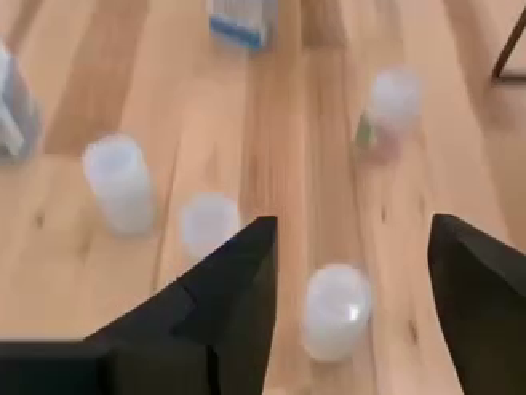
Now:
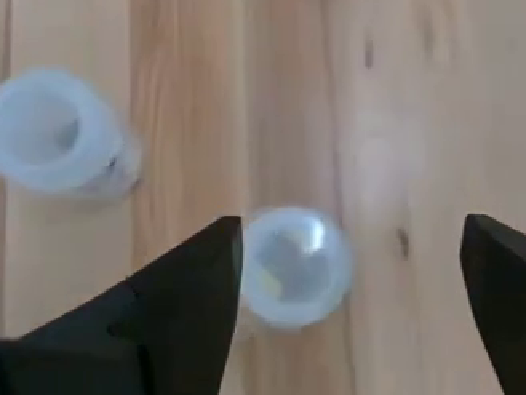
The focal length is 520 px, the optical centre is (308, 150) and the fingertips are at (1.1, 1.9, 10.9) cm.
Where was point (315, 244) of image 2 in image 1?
[353, 314]
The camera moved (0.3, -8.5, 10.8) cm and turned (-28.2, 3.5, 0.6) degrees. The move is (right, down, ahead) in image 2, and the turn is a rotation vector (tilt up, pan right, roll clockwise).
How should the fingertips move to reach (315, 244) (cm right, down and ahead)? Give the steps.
Same point in image 1: (353, 314)
Lens distortion: small
Without the rotation = (353, 314) rotated by (28.2, -3.5, -0.6) degrees = (320, 51)
Shift in y = 51 - 244 = -193 px
Pixels from centre = 51 - 150 = -99 px
Depth = (focal length * move down - pixels from centre * move ahead) / shift = (520 * (-8.5) - (-99) * 10.8) / (-193) = (-4420 - (-1069.2)) / (-193) = -3350.8 / (-193) = 17.4 cm
Right of the camera = (x - centre x) * depth / focal length = (315 - 308) * 17.4 / 520 = 0.2 cm
Down from the camera = (y - centre y) * depth / focal length = (244 - 150) * 17.4 / 520 = 3.1 cm
Offset = (right, down, depth) - fingertips = (0.2, 3.1, 17.4) - (1.1, 1.9, 10.9) = (-0.9, 1.2, 6.5) cm
Between the fingers? no
